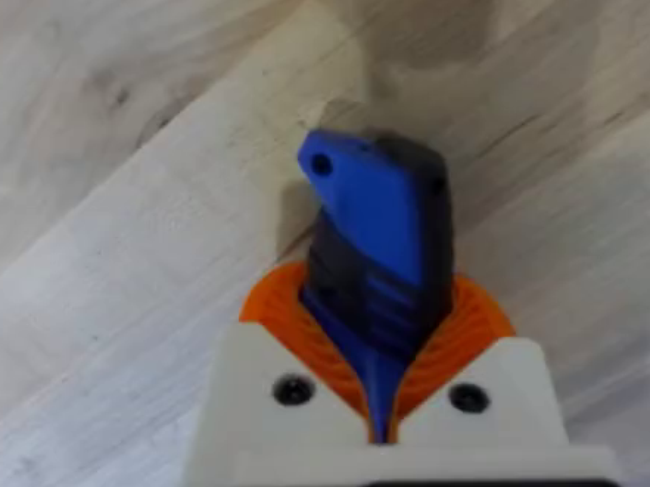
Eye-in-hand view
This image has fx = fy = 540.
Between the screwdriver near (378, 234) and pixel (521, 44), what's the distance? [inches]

2.9 inches

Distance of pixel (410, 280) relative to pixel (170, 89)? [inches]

3.9 inches

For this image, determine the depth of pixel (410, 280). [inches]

6.1 inches

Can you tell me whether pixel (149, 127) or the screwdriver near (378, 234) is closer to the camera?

the screwdriver near (378, 234)

